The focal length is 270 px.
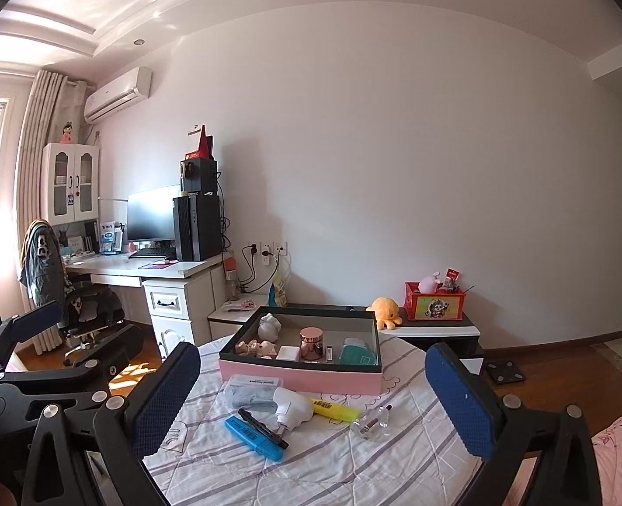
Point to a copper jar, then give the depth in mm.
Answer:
[311,343], 488 mm

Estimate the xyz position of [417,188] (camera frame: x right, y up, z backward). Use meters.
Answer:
(0.610, 0.379, -1.442)

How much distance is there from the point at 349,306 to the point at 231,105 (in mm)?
1491

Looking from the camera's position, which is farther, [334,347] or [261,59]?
[261,59]

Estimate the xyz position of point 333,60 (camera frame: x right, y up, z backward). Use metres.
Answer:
(0.145, 1.238, -1.400)

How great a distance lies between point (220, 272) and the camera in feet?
4.953

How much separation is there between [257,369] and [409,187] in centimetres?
135.5

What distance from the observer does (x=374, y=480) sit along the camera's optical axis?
0.709 feet

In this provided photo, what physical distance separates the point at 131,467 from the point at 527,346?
223.5 cm

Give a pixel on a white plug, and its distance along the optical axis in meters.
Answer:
[291,406], 0.318 meters

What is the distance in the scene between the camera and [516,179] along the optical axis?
4.286 feet

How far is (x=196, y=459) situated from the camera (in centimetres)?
23.8

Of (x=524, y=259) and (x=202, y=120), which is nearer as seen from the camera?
(x=524, y=259)

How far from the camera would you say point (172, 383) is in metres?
0.078

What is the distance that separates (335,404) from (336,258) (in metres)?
1.245

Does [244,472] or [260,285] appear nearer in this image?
[244,472]

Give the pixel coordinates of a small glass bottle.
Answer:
(372, 424)

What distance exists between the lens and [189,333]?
1.220 m

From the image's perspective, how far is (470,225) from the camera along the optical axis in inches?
55.59

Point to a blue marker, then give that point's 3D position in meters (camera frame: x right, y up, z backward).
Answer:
(252, 437), at (-0.075, -0.234, -0.279)

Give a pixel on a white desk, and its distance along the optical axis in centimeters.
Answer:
[154, 274], 119.6 centimeters

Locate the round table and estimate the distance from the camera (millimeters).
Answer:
(315, 485), 216 millimeters

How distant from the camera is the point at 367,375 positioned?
380mm
